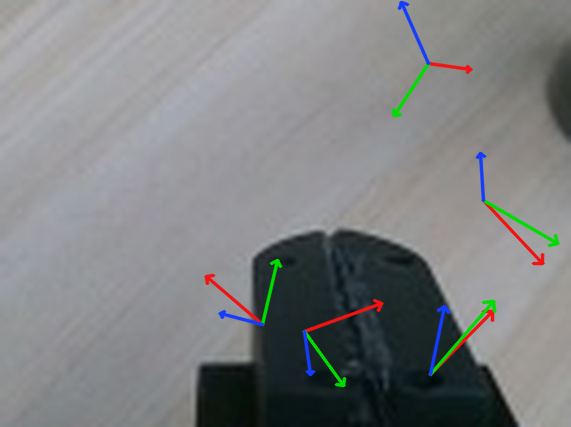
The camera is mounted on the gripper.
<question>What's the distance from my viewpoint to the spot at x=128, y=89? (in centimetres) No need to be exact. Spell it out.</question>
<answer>Nineteen centimetres</answer>
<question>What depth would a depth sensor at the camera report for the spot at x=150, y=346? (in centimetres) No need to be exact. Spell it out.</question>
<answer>Seventeen centimetres</answer>
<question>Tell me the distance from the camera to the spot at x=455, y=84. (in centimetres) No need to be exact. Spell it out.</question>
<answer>Twenty-one centimetres</answer>
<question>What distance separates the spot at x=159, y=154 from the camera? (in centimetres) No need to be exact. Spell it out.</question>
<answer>Nineteen centimetres</answer>
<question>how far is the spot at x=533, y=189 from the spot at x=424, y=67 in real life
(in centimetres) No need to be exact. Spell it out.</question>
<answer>Four centimetres</answer>
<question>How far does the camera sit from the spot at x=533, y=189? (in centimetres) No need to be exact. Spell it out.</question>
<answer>Twenty centimetres</answer>
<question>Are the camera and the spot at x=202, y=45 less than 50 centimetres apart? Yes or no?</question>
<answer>Yes</answer>
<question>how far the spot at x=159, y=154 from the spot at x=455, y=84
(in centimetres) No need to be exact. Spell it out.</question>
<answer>Seven centimetres</answer>
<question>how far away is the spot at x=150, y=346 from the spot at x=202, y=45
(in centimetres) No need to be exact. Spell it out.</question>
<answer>Seven centimetres</answer>
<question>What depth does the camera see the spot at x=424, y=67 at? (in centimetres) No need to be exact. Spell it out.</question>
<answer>Twenty-one centimetres</answer>
